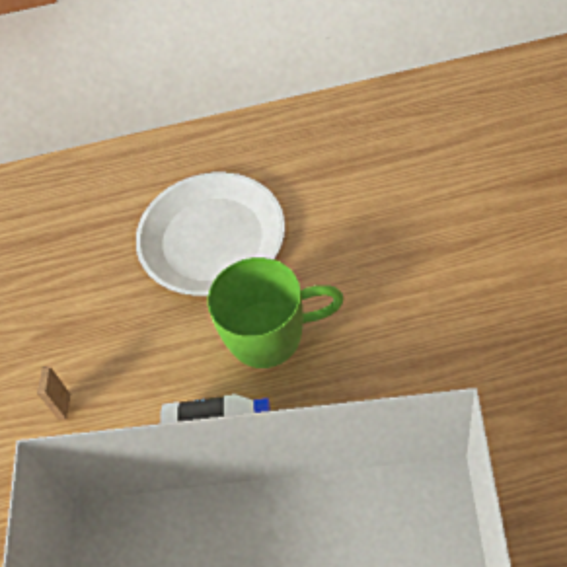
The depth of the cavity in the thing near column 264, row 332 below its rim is 7.2 cm.
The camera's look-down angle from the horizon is 57 degrees.
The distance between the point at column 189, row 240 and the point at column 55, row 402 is 22.8 cm.
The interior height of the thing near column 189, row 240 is 1.3 cm.
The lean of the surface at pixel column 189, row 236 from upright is 90 degrees.
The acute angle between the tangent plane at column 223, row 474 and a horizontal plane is 89 degrees.
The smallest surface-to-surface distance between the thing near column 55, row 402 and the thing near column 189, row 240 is 13.9 cm.
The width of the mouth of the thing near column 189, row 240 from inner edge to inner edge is 15.0 cm.
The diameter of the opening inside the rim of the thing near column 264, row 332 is 8.5 cm.
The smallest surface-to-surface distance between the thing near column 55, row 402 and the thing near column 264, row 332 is 15.4 cm.
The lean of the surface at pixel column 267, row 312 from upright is 88 degrees.
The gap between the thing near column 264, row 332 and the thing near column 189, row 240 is 1.7 cm.
